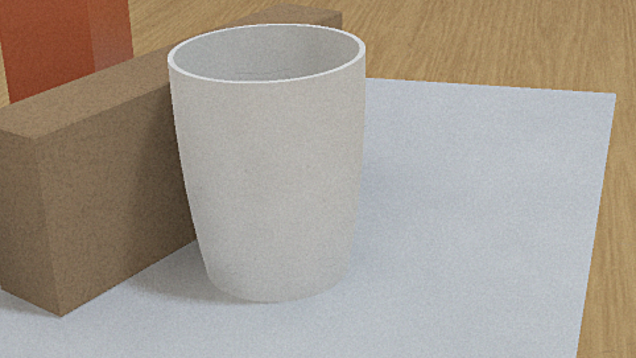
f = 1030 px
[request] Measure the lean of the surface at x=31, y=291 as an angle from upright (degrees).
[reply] Around 0 deg.
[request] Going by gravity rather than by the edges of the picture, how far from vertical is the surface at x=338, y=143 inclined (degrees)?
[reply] Around 3 deg.
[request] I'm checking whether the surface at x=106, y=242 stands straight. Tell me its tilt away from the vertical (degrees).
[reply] Around 0 deg.
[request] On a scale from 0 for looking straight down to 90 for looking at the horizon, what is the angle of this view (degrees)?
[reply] Around 66 deg.
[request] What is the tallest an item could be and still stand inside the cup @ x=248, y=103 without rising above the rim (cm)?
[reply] Around 8 cm.
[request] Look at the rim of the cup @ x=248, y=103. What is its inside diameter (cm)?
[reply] Around 6 cm.
